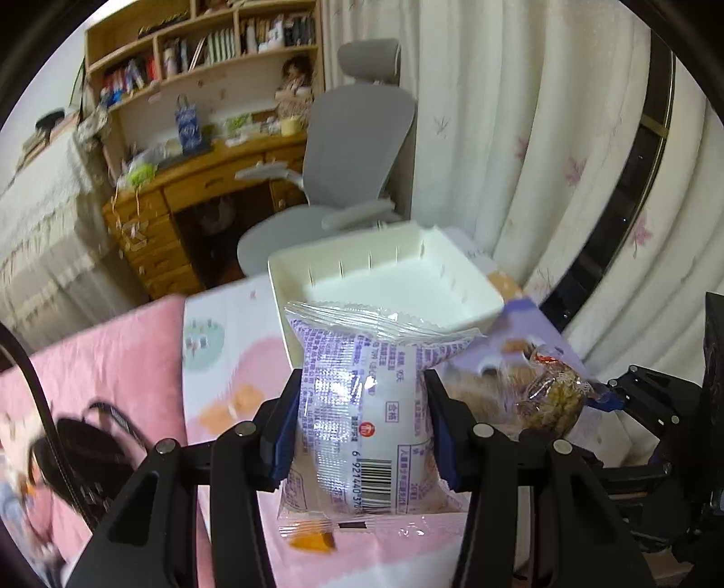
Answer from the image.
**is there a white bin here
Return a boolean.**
true

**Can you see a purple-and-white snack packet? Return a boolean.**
true

